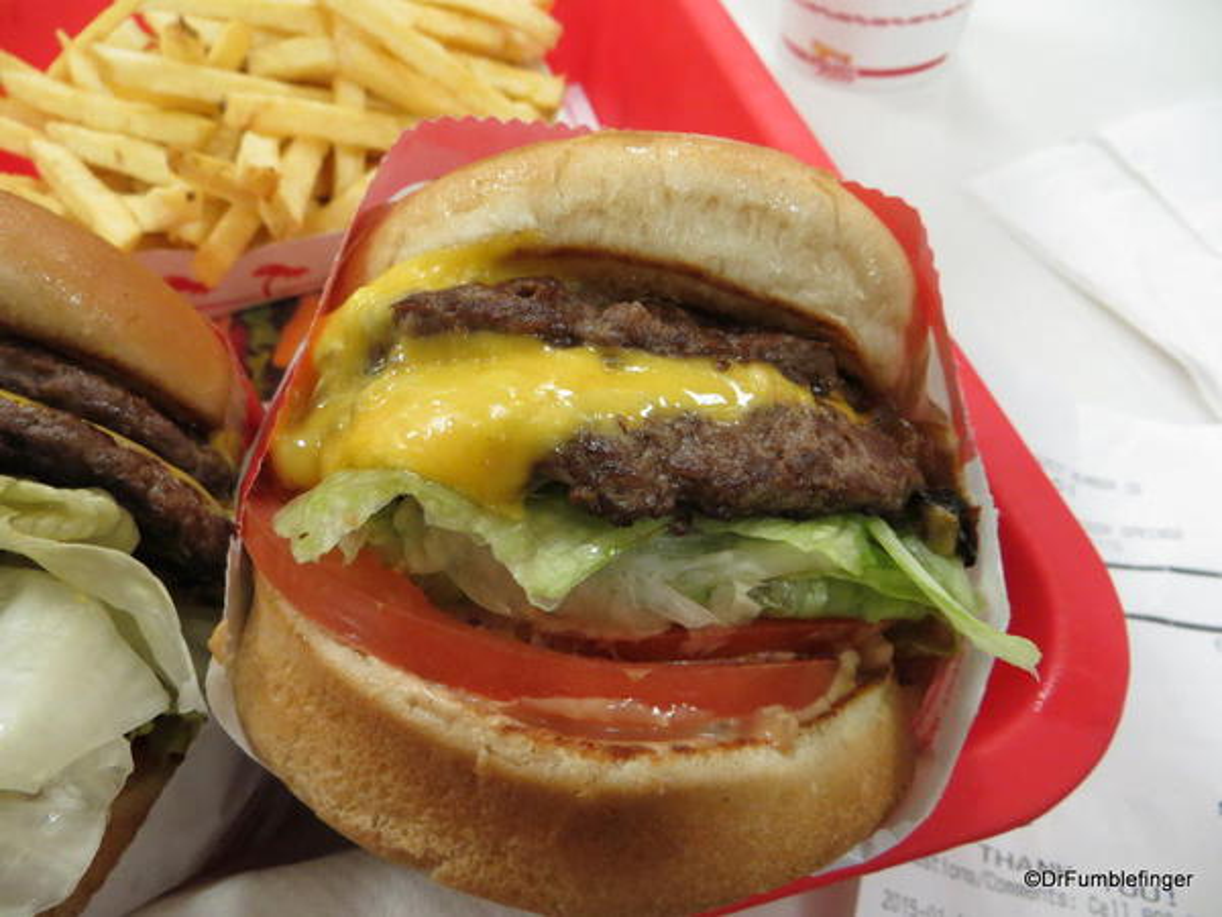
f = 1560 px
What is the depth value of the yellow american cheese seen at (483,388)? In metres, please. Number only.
0.242
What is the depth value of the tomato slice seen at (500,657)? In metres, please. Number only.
0.244
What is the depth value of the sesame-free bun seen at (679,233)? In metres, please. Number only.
0.251
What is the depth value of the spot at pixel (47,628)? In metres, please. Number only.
0.258
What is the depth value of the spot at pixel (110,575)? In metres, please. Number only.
0.265
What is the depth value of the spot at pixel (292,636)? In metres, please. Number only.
0.249
